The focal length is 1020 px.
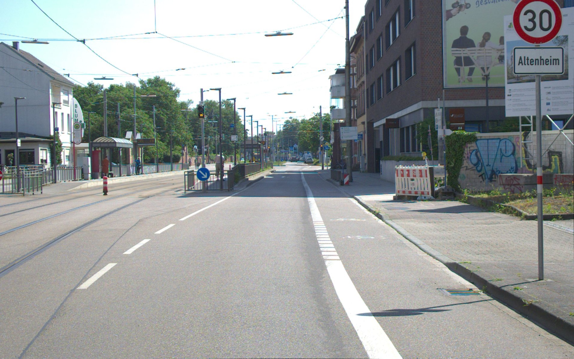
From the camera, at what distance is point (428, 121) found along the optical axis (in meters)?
48.1

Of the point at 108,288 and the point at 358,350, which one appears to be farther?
the point at 108,288

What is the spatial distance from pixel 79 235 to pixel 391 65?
173ft

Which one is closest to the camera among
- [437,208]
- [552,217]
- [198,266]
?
[198,266]

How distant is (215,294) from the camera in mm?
11915

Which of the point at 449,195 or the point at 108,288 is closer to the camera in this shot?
the point at 108,288

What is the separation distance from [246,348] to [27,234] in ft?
45.3

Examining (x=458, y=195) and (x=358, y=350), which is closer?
(x=358, y=350)

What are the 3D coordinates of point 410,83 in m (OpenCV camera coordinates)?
(7.27, -5.31, 59.64)

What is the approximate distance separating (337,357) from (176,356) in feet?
4.16

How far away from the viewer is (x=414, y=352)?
8.30m

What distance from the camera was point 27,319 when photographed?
9.79 metres

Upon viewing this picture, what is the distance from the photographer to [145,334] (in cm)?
910

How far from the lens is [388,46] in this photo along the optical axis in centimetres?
7683

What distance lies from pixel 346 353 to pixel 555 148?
24.1 metres

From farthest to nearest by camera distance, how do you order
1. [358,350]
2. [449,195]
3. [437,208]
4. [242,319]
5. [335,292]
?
[449,195], [437,208], [335,292], [242,319], [358,350]

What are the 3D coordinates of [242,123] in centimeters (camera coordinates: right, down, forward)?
(-242, -297, 5803)

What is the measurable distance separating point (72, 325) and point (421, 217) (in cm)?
1710

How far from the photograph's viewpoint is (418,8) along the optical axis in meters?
56.7

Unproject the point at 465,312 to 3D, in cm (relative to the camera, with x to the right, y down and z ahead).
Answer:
(188, 141, 1067)

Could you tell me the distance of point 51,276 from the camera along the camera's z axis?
13.5 m

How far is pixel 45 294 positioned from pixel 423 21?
139ft

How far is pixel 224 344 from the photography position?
8.53m
